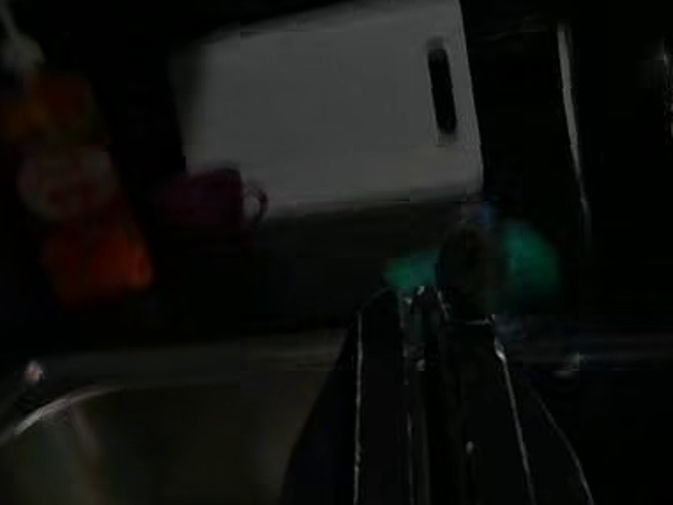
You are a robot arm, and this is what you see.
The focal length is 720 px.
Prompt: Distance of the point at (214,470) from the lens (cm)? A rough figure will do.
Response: roughly 56 centimetres

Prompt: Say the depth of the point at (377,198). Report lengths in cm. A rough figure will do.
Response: roughly 71 centimetres

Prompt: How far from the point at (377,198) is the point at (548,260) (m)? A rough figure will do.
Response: roughly 0.26 metres

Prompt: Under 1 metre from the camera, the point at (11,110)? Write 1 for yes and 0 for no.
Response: 1

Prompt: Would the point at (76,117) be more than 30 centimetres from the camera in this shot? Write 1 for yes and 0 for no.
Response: 1

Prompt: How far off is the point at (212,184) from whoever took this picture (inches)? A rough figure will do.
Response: roughly 28 inches

